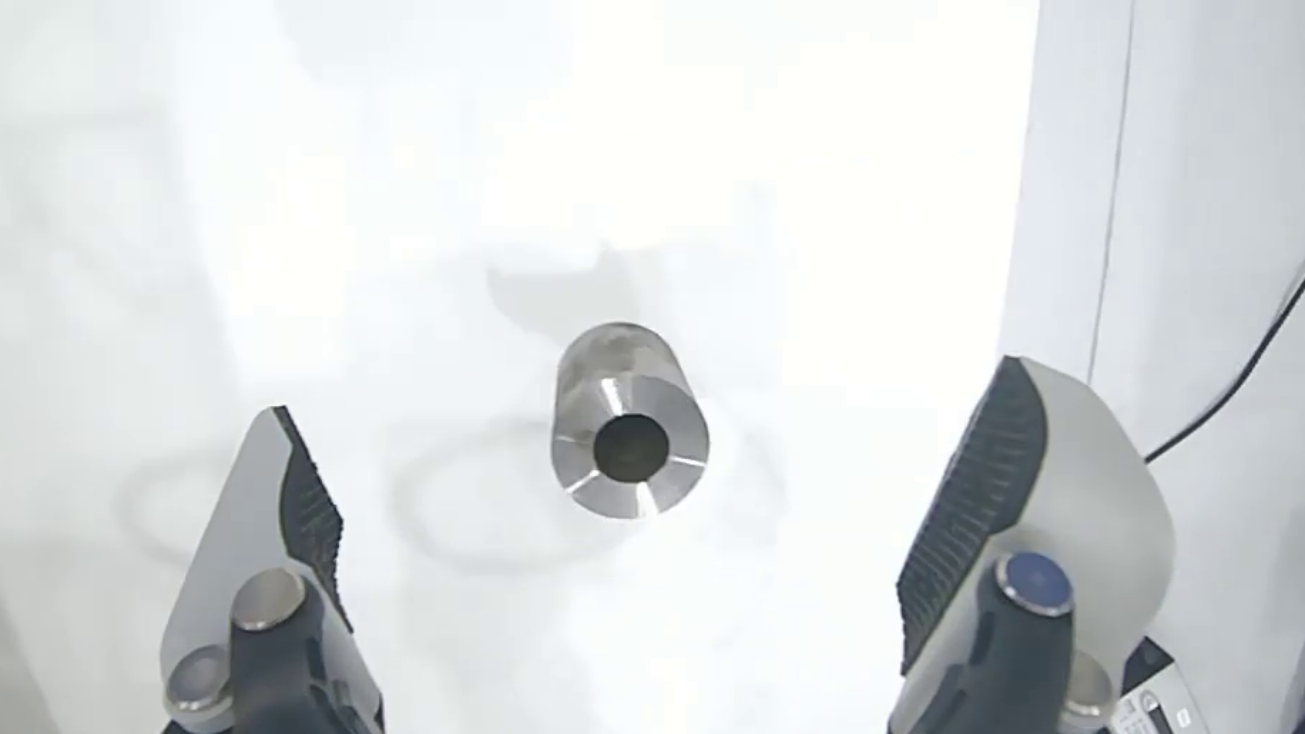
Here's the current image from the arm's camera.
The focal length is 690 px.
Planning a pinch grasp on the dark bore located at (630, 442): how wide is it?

0.7 in

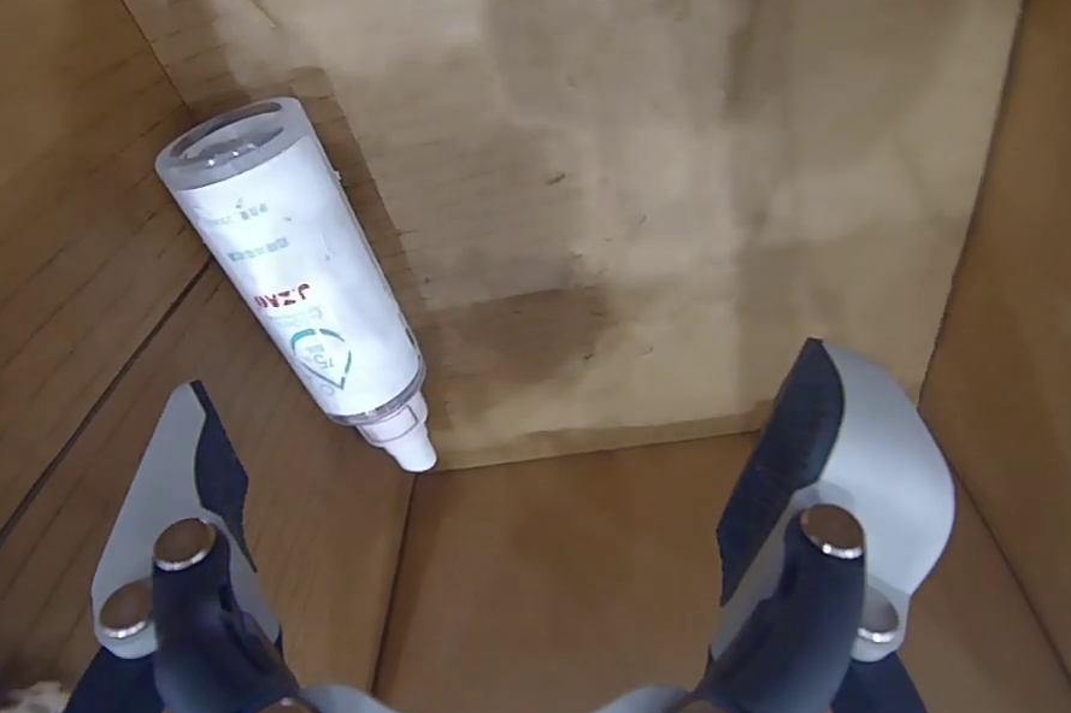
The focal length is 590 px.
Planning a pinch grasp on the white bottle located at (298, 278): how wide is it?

1.5 in

